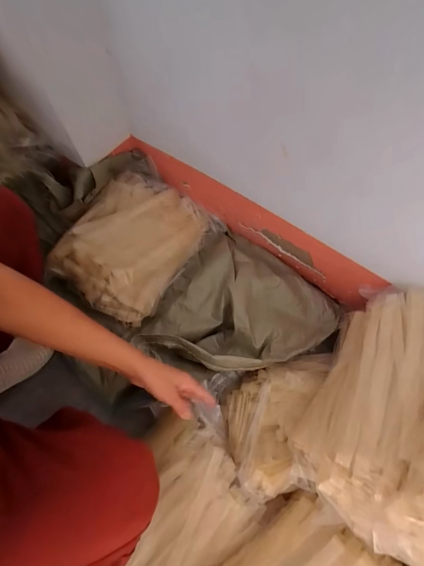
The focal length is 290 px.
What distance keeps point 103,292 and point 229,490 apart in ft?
1.48

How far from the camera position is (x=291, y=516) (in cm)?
43.3

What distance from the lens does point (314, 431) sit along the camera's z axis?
0.45m

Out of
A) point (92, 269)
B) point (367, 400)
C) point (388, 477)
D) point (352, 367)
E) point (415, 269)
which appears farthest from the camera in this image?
point (92, 269)

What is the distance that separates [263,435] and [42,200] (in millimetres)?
643

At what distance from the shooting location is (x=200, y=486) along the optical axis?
464 mm

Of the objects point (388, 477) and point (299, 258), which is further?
point (299, 258)

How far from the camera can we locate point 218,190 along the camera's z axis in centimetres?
67.7

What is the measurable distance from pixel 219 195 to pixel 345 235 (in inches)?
11.78

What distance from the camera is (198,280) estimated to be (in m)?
0.67

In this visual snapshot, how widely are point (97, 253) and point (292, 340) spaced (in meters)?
0.47

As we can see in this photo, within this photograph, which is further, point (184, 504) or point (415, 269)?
point (415, 269)

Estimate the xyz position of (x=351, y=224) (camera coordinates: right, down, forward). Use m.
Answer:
(0.264, -0.111, 0.543)

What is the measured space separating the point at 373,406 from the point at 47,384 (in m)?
0.65

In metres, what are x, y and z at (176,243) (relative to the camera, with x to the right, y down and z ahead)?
(-0.088, -0.098, 0.714)

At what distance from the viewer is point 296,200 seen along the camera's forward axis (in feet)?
1.78

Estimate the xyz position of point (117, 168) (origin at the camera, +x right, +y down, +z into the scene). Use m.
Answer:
(-0.232, -0.282, 0.707)

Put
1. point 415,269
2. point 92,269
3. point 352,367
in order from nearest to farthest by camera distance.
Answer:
point 352,367 < point 415,269 < point 92,269

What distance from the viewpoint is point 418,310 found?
0.48m

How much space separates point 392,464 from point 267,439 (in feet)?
0.65

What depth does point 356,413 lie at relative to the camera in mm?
438

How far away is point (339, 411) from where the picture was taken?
45.7 cm

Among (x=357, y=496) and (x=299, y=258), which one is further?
(x=299, y=258)
